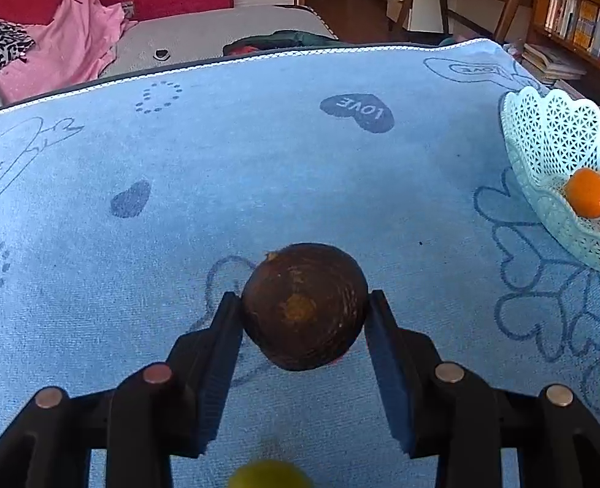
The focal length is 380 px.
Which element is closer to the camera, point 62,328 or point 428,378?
point 428,378

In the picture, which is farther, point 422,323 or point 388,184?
point 388,184

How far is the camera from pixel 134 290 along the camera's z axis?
207 mm

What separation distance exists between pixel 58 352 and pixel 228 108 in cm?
26.1

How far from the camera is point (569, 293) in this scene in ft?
0.656

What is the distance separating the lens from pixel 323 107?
1.113ft

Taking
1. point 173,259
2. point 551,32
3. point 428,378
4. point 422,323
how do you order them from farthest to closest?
point 551,32 → point 173,259 → point 422,323 → point 428,378

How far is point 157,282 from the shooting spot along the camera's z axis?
212mm

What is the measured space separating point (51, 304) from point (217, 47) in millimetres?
1465

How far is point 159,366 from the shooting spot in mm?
82

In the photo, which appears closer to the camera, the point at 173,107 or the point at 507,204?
the point at 507,204

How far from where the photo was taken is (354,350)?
189 millimetres

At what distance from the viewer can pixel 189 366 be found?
85 mm

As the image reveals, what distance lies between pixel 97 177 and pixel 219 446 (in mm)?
221

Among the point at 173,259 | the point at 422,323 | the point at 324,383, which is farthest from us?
the point at 173,259

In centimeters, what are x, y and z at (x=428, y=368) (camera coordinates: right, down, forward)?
(3.1, 3.1, 8.4)

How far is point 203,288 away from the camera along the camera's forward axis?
8.35 inches

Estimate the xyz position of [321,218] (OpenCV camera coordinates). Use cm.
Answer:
(1.4, -1.7, 24.7)

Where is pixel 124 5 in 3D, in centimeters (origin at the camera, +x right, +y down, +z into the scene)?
(-134.8, -175.7, 220.3)

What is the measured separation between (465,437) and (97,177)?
295 millimetres

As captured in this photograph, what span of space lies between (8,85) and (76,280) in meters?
0.990

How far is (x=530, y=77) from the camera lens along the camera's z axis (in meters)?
0.408

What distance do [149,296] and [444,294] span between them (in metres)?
0.171
